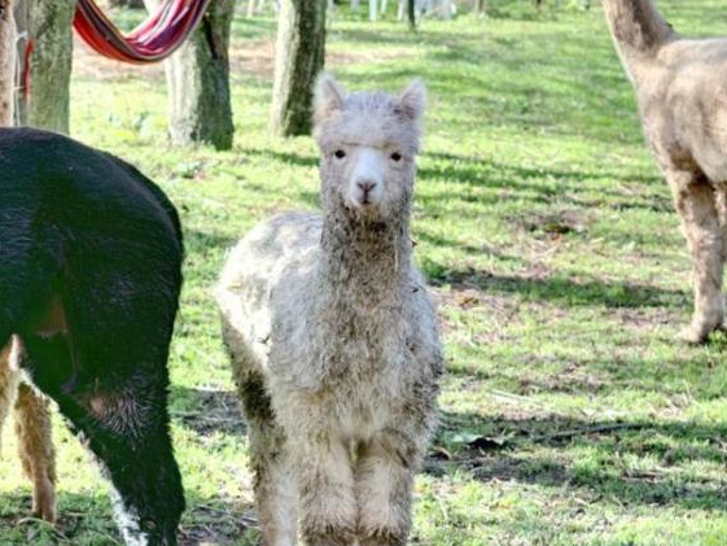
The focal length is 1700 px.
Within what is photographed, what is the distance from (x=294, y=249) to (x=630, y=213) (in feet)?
20.1

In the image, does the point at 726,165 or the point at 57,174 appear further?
the point at 726,165

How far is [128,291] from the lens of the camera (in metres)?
4.51

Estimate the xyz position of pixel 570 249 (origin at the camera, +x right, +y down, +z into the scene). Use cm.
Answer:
(118, -14, 991)

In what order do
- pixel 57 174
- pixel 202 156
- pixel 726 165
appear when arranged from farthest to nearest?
pixel 202 156, pixel 726 165, pixel 57 174

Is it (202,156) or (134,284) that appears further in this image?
(202,156)

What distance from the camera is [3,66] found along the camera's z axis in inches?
219

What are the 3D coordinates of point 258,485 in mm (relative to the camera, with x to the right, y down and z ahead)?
(-322, 651, 5231)

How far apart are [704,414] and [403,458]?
2580 millimetres

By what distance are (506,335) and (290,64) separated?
499 cm

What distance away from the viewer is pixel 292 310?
15.8ft

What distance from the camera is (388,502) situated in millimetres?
4694

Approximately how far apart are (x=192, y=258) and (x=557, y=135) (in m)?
5.57

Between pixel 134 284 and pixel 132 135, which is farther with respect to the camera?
pixel 132 135

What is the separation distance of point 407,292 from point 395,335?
5.8 inches

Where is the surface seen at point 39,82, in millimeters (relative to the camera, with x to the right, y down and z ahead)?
(-1441, -848, 7487)

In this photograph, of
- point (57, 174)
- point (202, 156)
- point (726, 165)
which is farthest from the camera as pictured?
point (202, 156)

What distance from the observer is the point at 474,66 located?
1712cm

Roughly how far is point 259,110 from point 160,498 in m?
9.65

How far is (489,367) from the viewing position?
753cm

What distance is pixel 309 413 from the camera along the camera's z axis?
15.4ft

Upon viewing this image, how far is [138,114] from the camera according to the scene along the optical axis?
43.4ft

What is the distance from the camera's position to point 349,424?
4.68 metres
